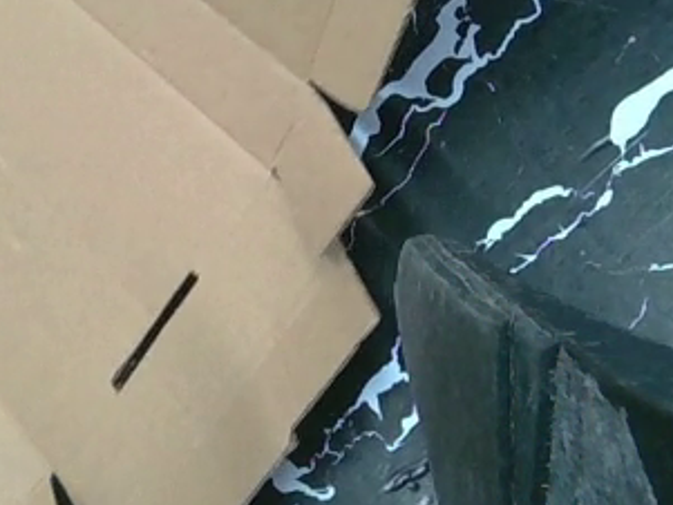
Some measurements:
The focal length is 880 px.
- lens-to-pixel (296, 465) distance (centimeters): 26.1
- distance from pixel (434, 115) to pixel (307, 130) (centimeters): 3.8
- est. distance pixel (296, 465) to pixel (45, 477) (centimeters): 9.5
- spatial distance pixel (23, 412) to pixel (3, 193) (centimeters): 8.1
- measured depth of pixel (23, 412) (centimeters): 30.6
